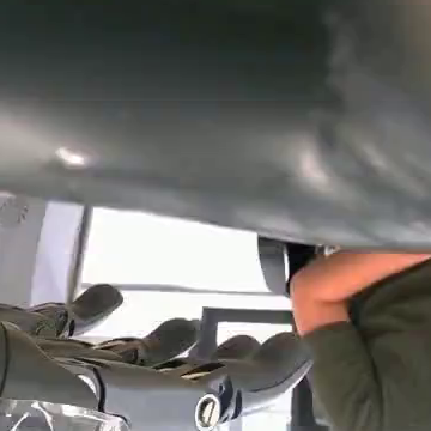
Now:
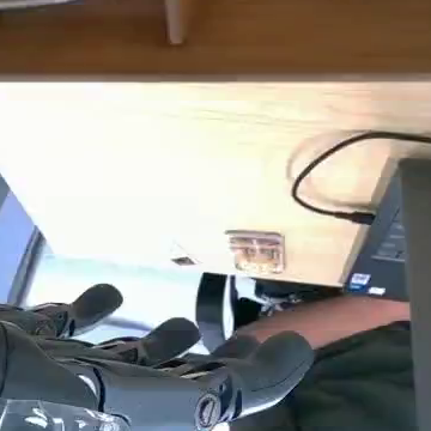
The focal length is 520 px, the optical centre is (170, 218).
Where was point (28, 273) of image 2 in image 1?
[80, 251]
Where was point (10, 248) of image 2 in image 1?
[66, 222]
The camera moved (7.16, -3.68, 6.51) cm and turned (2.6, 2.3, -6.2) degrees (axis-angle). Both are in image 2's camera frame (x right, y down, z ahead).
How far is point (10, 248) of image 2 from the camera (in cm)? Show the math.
In image 1: (66, 222)
Lens distortion: small
With the camera's turn undone = (66, 222) rotated by (-2.6, -2.3, 6.2) degrees = (43, 233)
Disparity in x = 43 - 10 = 33 px
Pixels from centre = 43 - 170 = -127 px
Depth = (focal length * move right - pixels from centre * move ahead) / disparity = (520 * 7.16 - (-127) * 6.51) / 33 = (3723.2 - (-826.77)) / 33 = 4549.97 / 33 = 137.9 cm
